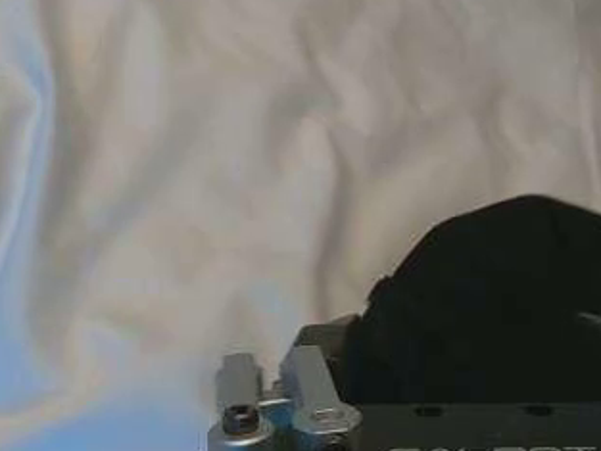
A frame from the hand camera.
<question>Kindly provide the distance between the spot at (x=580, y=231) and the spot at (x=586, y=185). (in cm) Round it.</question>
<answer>10 cm</answer>
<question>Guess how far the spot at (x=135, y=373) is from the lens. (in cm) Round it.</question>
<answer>26 cm</answer>
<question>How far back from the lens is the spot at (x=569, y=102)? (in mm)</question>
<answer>632 mm</answer>
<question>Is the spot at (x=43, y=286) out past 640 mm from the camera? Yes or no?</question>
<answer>no</answer>
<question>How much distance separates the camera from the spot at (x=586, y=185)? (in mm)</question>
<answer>531 mm</answer>
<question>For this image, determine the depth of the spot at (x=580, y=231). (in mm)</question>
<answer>442 mm</answer>
